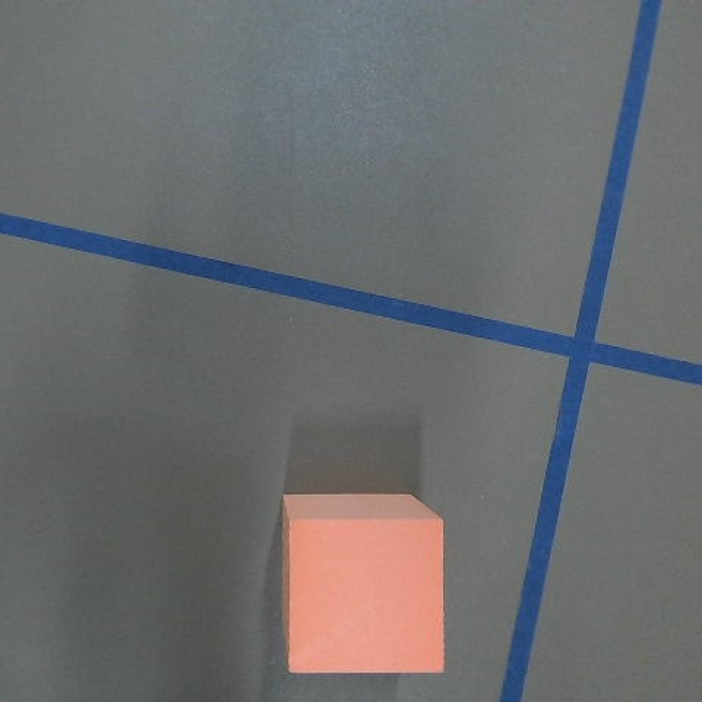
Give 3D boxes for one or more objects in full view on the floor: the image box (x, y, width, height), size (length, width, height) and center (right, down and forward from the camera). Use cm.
- orange cube: [282, 494, 163, 179]; [6.3, 6.2, 6.2]; [0.1, 9.7, 30.5] cm

